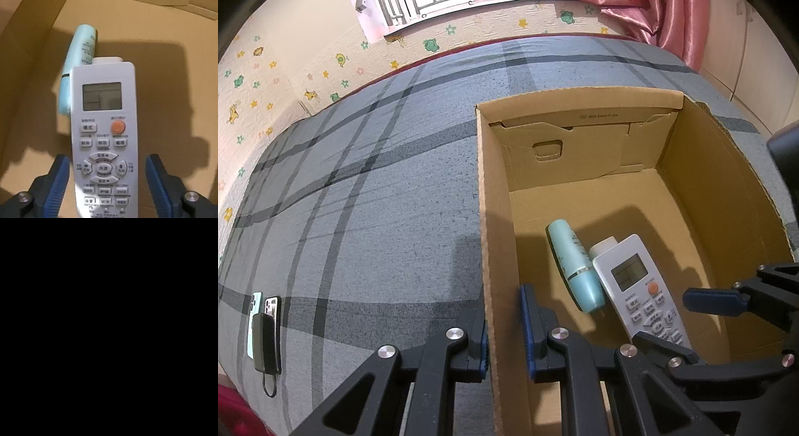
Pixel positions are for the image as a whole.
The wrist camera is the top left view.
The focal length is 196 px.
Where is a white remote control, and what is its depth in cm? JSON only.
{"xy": [103, 117], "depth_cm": 13.1}
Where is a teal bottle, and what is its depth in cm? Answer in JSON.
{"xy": [79, 53], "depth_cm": 16.2}
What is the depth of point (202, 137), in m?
0.16
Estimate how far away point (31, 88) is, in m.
0.19
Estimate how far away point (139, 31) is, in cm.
18.6
